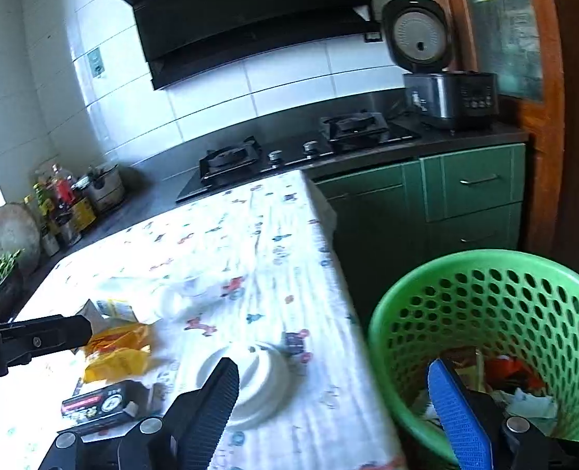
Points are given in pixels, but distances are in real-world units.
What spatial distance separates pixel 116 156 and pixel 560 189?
5.613 feet

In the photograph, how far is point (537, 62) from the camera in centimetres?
68.4

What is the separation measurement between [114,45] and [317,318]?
141.7 cm

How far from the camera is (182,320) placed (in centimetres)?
36.4

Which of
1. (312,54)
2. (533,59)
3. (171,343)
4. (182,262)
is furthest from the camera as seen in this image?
(312,54)

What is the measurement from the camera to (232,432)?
213 mm

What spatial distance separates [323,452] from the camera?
0.18 m

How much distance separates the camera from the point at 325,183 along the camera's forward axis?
84.2 centimetres

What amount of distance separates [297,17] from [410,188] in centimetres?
81.0

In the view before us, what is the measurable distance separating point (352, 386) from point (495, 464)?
0.610ft

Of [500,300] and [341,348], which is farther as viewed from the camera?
[500,300]

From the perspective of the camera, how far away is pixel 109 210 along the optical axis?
3.809ft

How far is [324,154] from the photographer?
911 millimetres

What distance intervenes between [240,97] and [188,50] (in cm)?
30.4

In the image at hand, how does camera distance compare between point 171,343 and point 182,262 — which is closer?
point 171,343

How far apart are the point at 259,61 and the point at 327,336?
1192 mm

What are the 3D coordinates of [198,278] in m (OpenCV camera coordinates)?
(-0.130, 0.058, 0.441)

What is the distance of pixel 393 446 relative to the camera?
0.17m

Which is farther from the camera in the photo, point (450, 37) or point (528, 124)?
point (450, 37)

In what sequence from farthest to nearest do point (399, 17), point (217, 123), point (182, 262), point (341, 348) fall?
point (217, 123) > point (399, 17) > point (182, 262) > point (341, 348)

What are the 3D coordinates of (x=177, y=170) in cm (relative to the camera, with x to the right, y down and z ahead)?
(-48.6, -28.6, 131.1)

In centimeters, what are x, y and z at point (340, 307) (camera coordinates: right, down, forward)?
(5.0, 7.1, 30.8)

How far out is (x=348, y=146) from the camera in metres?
0.93
